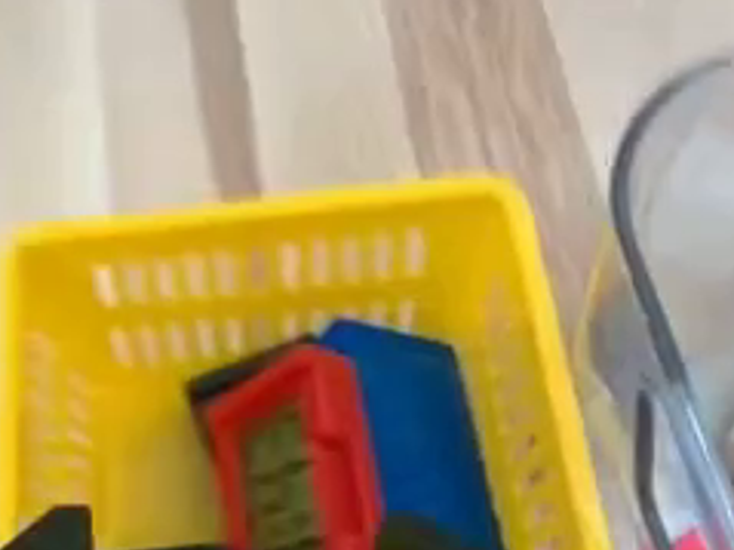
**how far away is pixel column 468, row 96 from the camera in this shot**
~31 cm

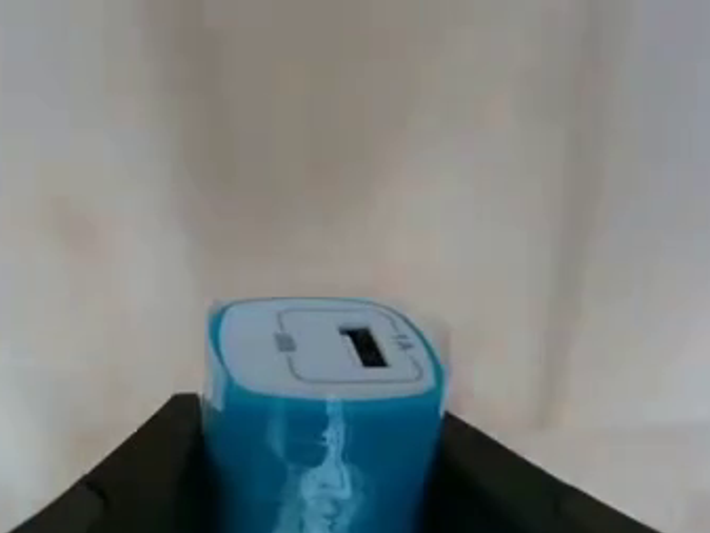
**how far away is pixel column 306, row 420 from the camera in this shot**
~8 cm

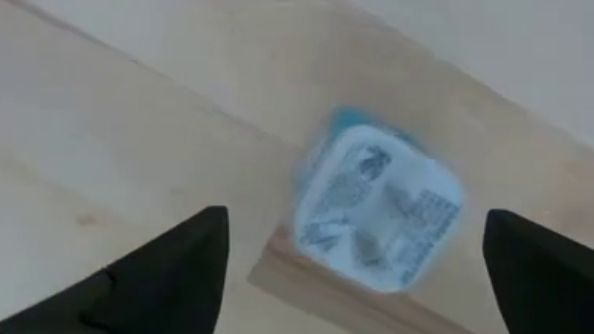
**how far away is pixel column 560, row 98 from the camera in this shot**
~15 cm

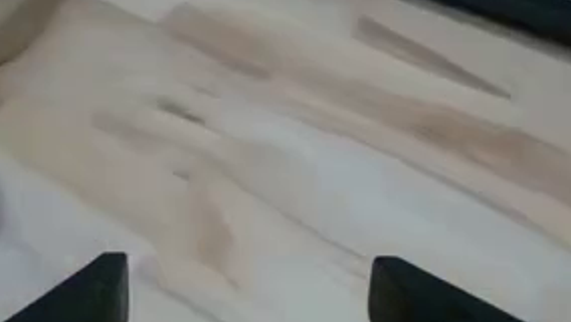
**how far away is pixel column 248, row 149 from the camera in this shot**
~40 cm

